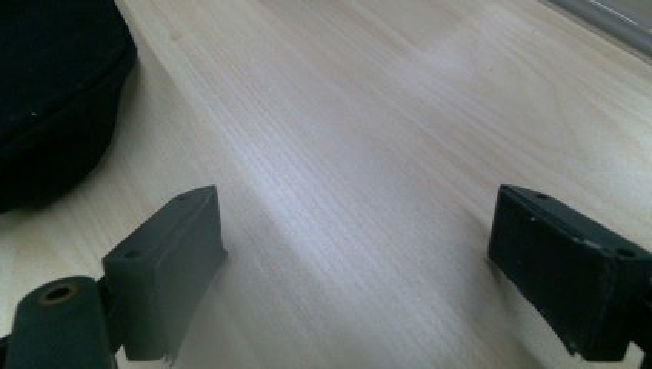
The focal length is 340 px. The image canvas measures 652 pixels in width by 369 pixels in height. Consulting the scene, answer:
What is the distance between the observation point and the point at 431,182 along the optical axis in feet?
0.369

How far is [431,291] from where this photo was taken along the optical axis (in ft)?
0.313

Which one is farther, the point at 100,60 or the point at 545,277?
the point at 100,60

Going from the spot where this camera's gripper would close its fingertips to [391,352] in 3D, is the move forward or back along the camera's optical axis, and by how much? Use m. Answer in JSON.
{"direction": "back", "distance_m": 0.024}

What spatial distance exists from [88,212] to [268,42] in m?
0.097

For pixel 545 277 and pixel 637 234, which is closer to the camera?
pixel 545 277

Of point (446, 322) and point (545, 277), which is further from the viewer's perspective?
point (446, 322)

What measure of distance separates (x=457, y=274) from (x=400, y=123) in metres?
0.057

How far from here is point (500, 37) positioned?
0.147m

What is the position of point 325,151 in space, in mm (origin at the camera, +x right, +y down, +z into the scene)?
(0, -12, 119)

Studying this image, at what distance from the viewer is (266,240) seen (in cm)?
10.4

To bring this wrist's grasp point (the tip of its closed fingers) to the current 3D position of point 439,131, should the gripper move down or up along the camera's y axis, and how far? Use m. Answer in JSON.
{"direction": "up", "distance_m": 0.026}

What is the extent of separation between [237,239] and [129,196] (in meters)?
0.041

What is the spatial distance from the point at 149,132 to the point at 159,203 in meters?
0.031

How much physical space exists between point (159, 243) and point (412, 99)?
0.104 metres

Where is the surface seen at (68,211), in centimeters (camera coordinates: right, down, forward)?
(-8.5, 0.9, 10.9)

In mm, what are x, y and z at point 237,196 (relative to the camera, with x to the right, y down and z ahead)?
(-29, 4, 111)

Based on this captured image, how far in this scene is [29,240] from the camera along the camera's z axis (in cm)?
10.4

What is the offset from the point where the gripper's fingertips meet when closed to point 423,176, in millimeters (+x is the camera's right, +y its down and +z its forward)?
(25, -9, 1)

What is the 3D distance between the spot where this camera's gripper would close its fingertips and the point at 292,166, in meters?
0.024

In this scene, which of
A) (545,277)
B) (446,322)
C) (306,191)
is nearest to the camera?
(545,277)

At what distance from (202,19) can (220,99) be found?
2.09 inches

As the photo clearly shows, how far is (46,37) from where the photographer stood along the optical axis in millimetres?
138

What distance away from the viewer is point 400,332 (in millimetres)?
90

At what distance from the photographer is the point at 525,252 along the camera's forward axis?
74 millimetres

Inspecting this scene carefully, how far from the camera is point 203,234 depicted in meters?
0.079

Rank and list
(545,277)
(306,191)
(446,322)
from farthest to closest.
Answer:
(306,191), (446,322), (545,277)
